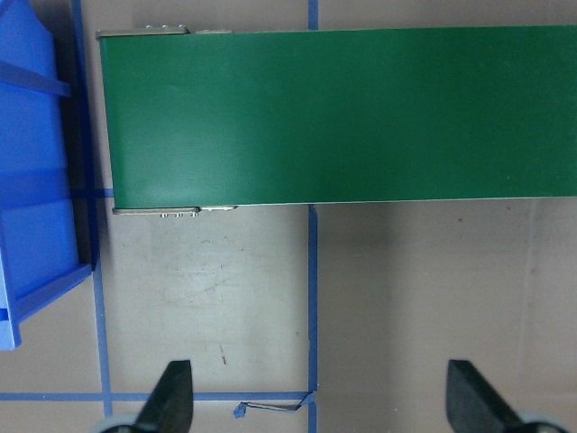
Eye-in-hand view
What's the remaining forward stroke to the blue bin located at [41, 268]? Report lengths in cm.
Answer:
22.3 cm or so.
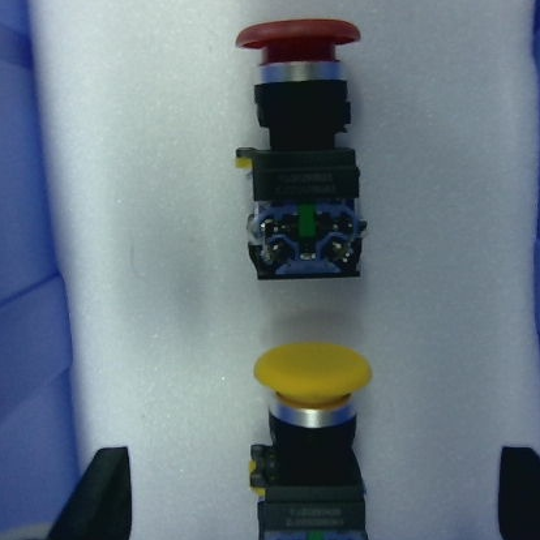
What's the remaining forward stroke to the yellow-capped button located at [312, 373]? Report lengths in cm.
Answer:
3.8 cm or so.
